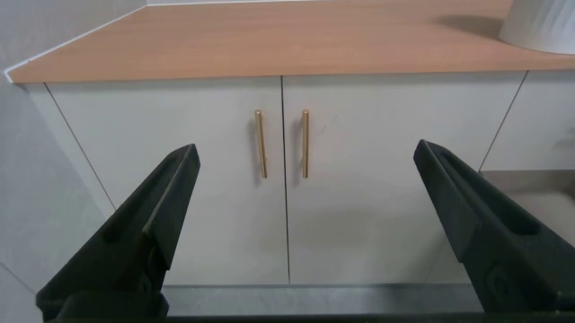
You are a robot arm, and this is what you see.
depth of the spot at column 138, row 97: 19.7 in
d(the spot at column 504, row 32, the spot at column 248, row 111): 19.1 in
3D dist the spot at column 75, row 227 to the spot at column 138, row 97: 13.1 in
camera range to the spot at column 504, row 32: 20.1 in
